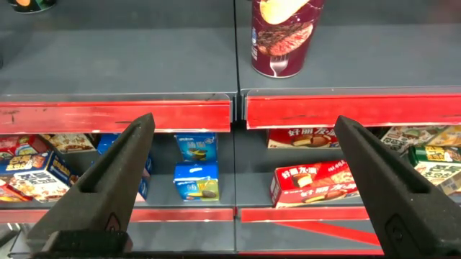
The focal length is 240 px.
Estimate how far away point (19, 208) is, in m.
0.55
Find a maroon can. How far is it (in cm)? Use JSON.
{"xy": [283, 32], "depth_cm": 23.9}
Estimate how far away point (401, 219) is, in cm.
7.8
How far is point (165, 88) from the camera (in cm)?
28.3
